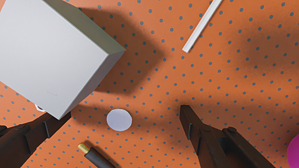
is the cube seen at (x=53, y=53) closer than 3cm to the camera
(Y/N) N
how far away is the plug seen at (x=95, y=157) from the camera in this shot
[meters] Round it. 0.12m
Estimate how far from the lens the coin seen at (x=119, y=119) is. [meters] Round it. 0.12m
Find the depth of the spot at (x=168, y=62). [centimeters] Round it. 11cm
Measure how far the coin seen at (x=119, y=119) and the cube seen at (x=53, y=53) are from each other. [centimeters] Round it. 8cm
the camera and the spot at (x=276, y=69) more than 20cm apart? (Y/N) N
